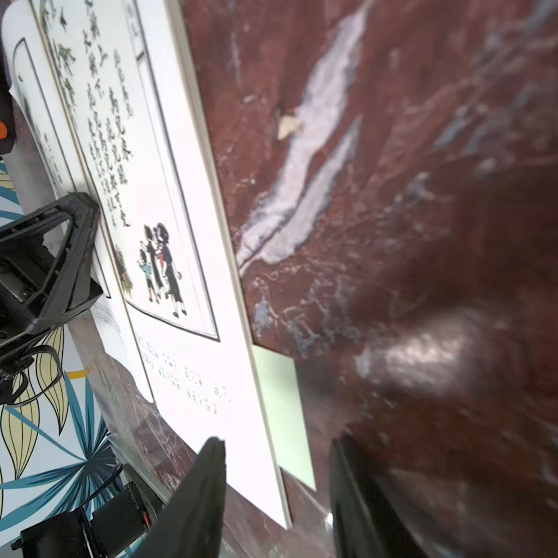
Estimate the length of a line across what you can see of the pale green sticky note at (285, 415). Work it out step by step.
Actual size ~ 5.2 cm
Edges: (271, 350), (299, 480)
Apparent size = sqrt((299 - 271)**2 + (480 - 350)**2) = 133 px
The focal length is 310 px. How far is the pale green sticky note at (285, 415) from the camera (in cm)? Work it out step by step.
Depth = focal length * actual size / apparent size = 310 * 5.2 / 133 = 12.1 cm
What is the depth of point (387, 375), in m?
0.075
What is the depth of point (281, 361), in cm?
10.7
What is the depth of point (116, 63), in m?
0.124
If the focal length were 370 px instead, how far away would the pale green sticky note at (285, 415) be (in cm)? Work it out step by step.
Depth = focal length * actual size / apparent size = 370 * 5.2 / 133 = 14.5 cm
